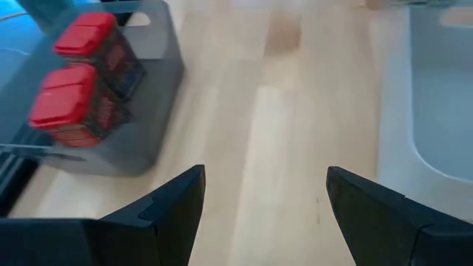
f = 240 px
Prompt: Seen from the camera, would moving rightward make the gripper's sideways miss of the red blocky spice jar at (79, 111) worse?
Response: Yes

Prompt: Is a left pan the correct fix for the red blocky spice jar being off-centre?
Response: Yes

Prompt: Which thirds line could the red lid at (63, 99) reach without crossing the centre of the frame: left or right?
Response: Left

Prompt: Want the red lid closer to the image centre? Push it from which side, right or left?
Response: Left

